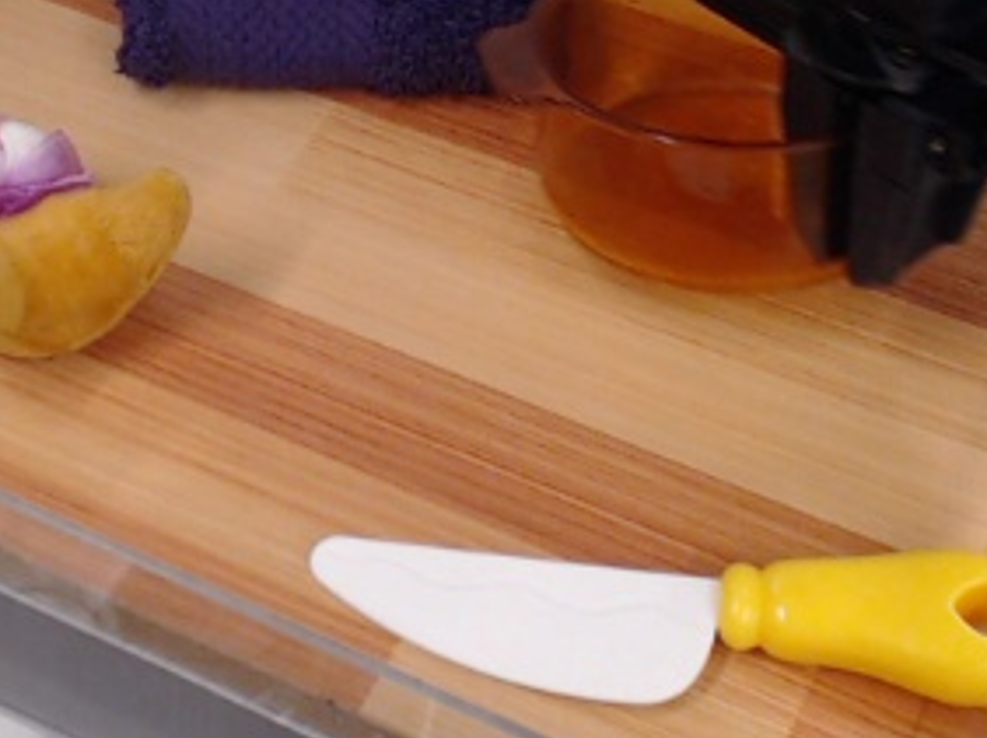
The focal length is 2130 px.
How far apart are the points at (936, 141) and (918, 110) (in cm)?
0.7
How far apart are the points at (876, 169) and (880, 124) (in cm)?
1.1
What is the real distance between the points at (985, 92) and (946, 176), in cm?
1.8
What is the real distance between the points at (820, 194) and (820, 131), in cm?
1.6
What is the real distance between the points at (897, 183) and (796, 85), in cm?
2.8
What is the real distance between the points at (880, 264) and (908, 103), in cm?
4.2
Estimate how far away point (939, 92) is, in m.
0.39
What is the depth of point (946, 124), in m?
0.39
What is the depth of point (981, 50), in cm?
37.6
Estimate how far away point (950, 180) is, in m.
0.40
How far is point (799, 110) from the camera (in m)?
0.41
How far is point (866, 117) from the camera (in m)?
0.42
